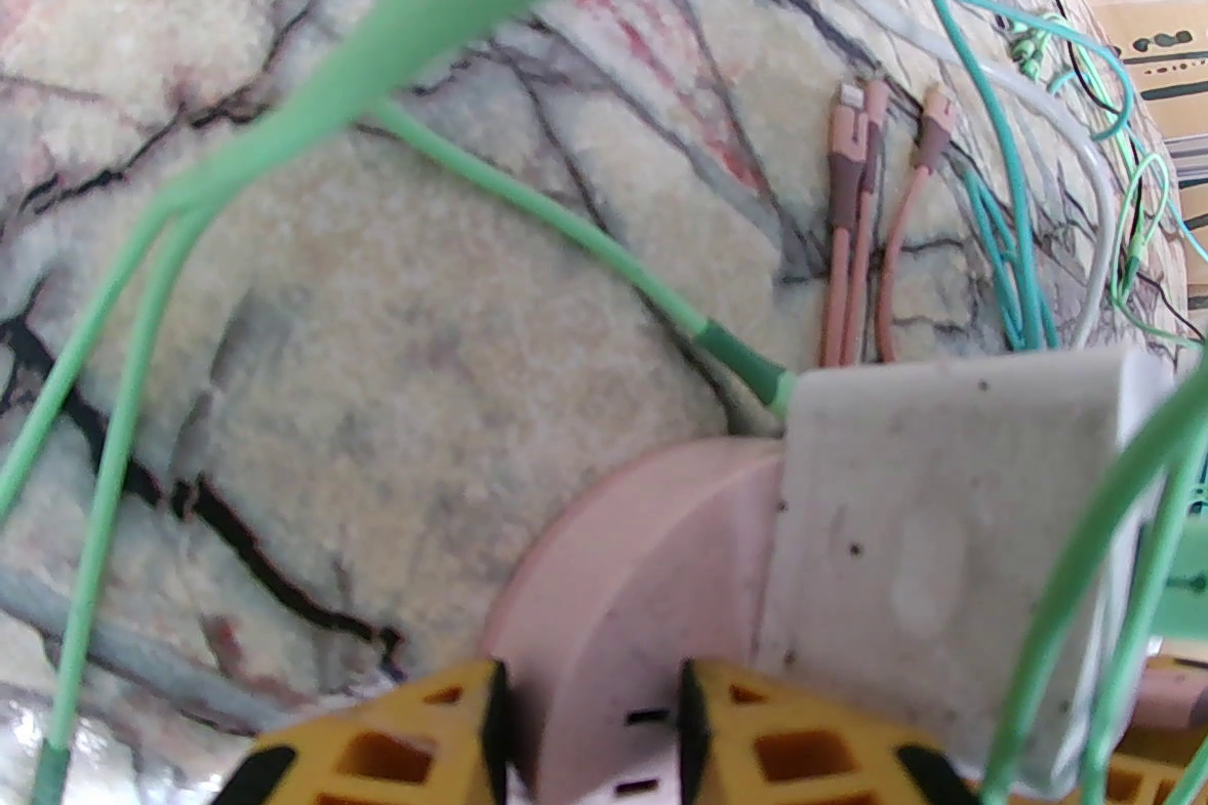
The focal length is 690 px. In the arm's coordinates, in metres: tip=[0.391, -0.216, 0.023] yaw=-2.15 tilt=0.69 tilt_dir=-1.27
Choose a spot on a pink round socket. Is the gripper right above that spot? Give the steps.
Pink round socket: at (636, 563)
Where the gripper would land: (564, 666)
Error right in the image ≈ 0.007 m
Error up in the image ≈ 0.017 m
Image right, in the arm's axes = (cos(yaw), sin(yaw)) = (cos(-2.15), sin(-2.15)) = (-0.547, -0.837)
Image up, in the arm's axes = (-sin(yaw), cos(yaw)) = (0.837, -0.547)
Move = error right * image right + error up * image up = 0.007 * (-0.547, -0.837) + 0.017 * (0.837, -0.547) = (0.010, -0.015) m
Target = tip + move = (0.391, -0.216) + (0.010, -0.015) = (0.401, -0.231) m
Distance to move = sqrt(0.010^2 + (-0.015)^2) = 0.018 m
Lined up (within 0.02 m)? 0.018 < 0.02, so yes
